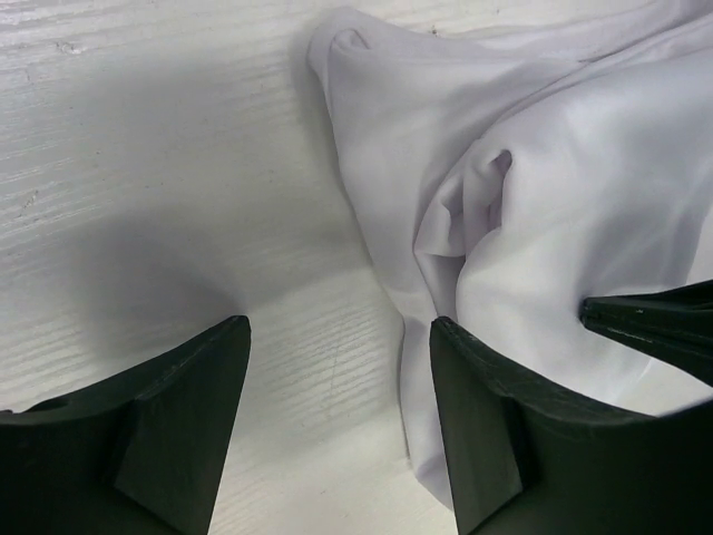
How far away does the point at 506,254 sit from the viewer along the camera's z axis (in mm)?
151

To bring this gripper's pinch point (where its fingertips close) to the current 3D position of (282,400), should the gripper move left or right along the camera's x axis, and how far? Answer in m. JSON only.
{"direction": "left", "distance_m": 0.022}

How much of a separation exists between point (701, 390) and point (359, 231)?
15.40 inches

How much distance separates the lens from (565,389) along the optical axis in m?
0.085

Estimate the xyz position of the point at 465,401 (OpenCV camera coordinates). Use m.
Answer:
(0.026, 0.029, 0.100)

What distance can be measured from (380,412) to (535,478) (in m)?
0.142

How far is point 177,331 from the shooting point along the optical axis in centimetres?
14.0

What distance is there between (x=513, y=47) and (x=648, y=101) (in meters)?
0.054

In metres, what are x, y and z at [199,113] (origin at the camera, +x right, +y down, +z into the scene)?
(-0.042, -0.045, 0.120)

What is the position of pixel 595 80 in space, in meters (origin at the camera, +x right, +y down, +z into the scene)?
(0.086, -0.068, 0.152)

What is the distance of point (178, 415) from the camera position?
9.2 cm

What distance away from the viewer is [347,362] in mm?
178

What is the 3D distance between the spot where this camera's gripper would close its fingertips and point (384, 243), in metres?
0.037

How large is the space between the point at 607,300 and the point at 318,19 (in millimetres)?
158

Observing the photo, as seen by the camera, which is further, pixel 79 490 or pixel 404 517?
pixel 404 517

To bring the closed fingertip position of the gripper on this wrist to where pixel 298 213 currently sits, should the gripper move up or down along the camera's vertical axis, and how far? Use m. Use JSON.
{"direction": "up", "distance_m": 0.037}

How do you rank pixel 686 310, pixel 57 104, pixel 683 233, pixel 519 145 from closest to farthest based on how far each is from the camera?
pixel 57 104, pixel 519 145, pixel 686 310, pixel 683 233

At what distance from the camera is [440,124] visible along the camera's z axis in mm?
157

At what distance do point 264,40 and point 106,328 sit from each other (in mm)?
95

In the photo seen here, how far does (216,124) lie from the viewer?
123mm

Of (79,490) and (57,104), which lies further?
(57,104)

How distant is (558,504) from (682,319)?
133mm

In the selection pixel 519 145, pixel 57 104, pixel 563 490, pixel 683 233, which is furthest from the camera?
pixel 683 233

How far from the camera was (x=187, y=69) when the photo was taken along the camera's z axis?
0.376 feet

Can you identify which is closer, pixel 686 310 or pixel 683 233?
pixel 686 310

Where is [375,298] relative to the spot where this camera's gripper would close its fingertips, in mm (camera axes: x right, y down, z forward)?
(15, -7, 23)

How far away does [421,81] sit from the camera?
14.7 cm
